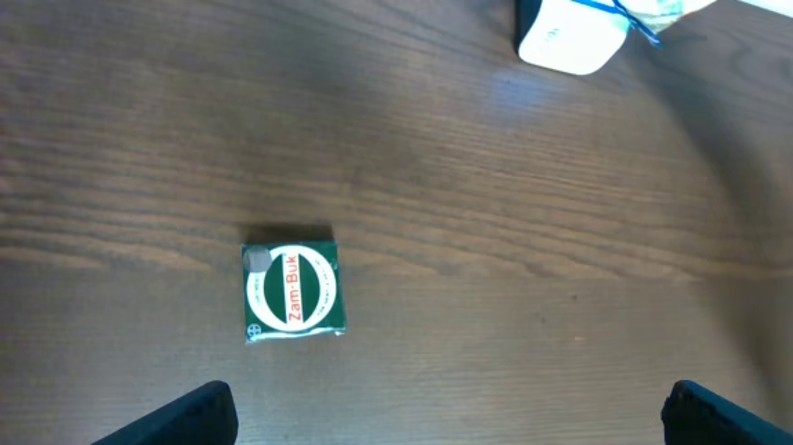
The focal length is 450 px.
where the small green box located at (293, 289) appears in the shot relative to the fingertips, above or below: Above.
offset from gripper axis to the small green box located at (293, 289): Left by 99 mm / down by 80 mm.
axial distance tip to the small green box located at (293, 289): 181 mm.
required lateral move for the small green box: Left.
